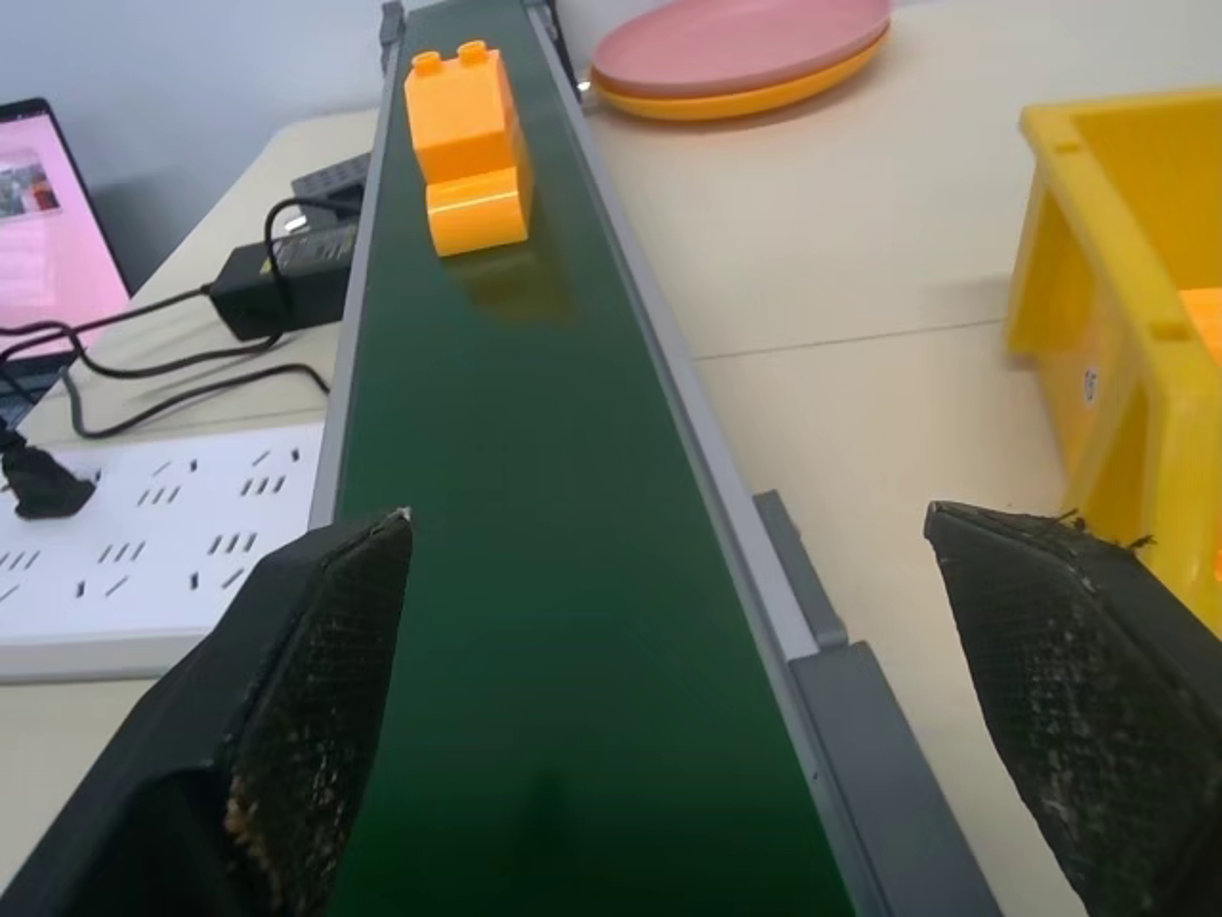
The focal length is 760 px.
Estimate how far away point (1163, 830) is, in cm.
6.0
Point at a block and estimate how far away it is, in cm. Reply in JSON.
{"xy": [468, 151], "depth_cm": 25.3}
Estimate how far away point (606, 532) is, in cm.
15.7
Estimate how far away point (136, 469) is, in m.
0.293
